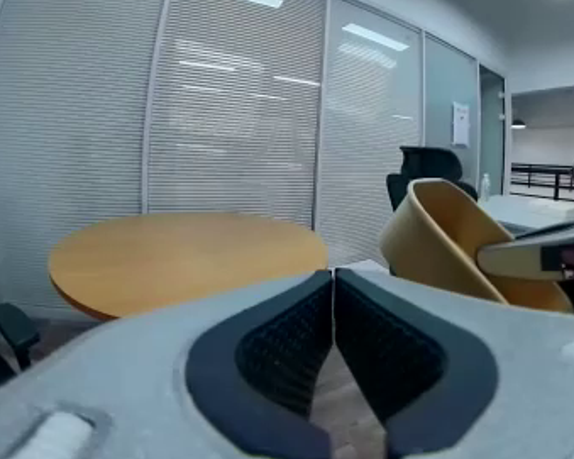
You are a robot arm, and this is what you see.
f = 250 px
How far away does the spot at pixel (264, 188) sit from the point where this was shot? In metres, please. Round it. Answer in a sentence.
Answer: From the viewpoint of this photo, the spot at pixel (264, 188) is 1.7 metres away.
How far back from the lens is the spot at pixel (178, 173)? In metres, please. Round it. Answer in a sentence.
Answer: Seen from the camera, the spot at pixel (178, 173) lies at a depth of 1.5 metres.
what is distance of the spot at pixel (361, 70) to the camera
In metres, please. Round it. Answer in a sentence.
Answer: The distance between the lens and the spot at pixel (361, 70) is 1.6 metres.
Give an estimate of the distance between the spot at pixel (398, 185) and the spot at pixel (329, 178). In metres, please. Round it. Answer in a sentence.
Answer: As the crow flies, the spot at pixel (398, 185) to the spot at pixel (329, 178) is 0.6 metres.
In this picture, how far from the camera is the spot at pixel (398, 185)? In metres, please. Round it. Answer in a sentence.
Answer: The camera sees the spot at pixel (398, 185) at a depth of 1.2 metres.
Camera-to-spot at pixel (329, 178) range? In metres, please. Round it. Answer in a sentence.
Answer: The distance from the camera to the spot at pixel (329, 178) comes out to 1.8 metres.
